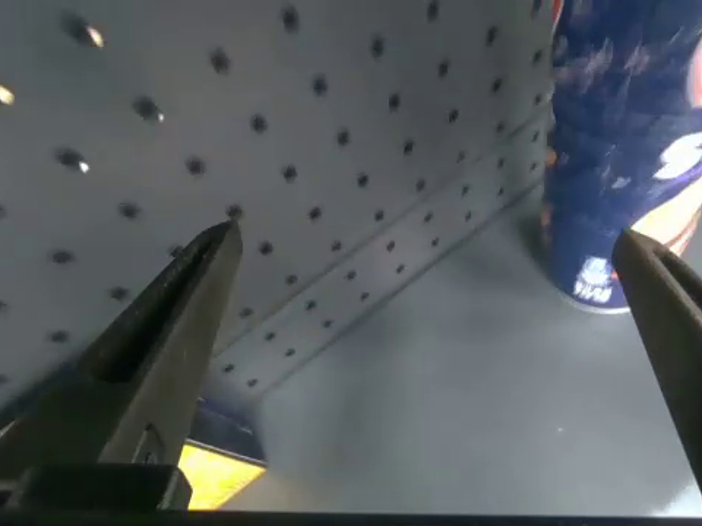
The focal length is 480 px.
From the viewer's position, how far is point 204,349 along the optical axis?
10.6cm

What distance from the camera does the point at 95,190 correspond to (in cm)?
15.5

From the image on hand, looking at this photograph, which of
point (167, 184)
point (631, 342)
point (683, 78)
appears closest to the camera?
point (683, 78)

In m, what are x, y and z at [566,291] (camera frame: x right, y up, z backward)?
(0.111, -0.014, -0.239)

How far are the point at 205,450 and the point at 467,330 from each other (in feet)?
0.441

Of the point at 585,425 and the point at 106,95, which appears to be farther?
the point at 585,425

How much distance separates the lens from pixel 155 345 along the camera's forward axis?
0.088 m

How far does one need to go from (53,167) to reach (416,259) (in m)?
0.171

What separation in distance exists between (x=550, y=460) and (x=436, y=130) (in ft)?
0.503

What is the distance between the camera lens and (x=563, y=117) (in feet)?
0.544

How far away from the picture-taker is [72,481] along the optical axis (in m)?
0.064

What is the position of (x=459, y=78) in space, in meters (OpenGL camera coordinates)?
(0.046, 0.077, -0.200)

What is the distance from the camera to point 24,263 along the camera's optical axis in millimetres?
158

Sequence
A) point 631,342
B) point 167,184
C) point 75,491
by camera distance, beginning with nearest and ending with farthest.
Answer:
1. point 75,491
2. point 167,184
3. point 631,342

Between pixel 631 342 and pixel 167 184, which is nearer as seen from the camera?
pixel 167 184

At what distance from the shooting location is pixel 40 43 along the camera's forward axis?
4.93 inches

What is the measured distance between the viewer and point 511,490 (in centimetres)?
20.3

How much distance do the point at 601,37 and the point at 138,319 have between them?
0.450 ft

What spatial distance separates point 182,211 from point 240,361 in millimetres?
94

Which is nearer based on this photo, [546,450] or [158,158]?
[158,158]

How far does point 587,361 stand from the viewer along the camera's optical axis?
222 millimetres

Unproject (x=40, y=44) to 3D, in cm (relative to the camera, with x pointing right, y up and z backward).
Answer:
(-7.5, 5.3, -12.6)

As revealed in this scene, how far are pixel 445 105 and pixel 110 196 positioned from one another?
0.133m
